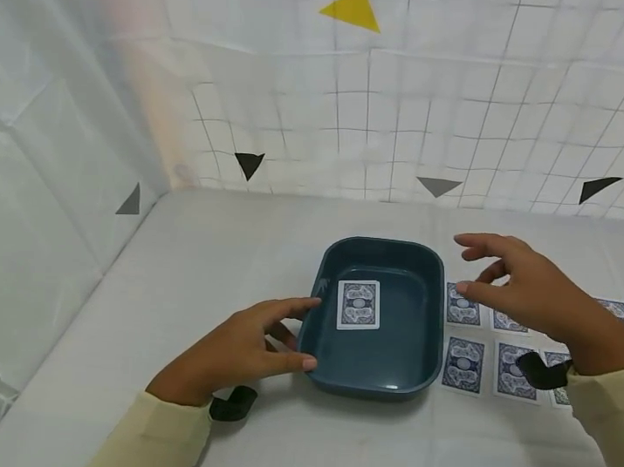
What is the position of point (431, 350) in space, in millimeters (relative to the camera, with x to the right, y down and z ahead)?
(150, 163, 499)

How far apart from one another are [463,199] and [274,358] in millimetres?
470

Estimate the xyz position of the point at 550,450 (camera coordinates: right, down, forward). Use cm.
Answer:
(26.2, 26.4, 41.3)

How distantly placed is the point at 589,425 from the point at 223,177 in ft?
2.173

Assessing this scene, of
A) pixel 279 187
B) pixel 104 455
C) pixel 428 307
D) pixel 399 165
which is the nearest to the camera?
pixel 104 455

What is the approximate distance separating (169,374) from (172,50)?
0.457m

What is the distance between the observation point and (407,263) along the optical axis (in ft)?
2.050

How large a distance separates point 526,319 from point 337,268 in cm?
30.0

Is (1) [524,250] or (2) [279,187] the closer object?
(1) [524,250]

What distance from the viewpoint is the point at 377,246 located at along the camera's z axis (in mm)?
667

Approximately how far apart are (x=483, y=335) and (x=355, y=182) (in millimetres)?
356

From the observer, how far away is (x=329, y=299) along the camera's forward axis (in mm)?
579

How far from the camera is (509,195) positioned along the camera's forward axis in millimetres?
688

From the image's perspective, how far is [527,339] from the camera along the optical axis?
1.683 ft

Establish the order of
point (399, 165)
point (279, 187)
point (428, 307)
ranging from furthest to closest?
point (279, 187)
point (399, 165)
point (428, 307)

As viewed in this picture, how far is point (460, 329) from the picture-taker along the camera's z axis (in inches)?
21.00

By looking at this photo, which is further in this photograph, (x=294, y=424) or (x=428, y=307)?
(x=428, y=307)

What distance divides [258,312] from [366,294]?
0.180 m

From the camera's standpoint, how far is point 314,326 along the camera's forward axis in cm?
55.0

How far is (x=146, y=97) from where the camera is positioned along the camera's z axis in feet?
2.097

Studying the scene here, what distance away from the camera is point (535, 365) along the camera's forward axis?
37.9cm

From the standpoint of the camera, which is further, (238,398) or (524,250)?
(238,398)

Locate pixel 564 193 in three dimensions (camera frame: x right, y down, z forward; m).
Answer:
(0.431, -0.076, 0.664)
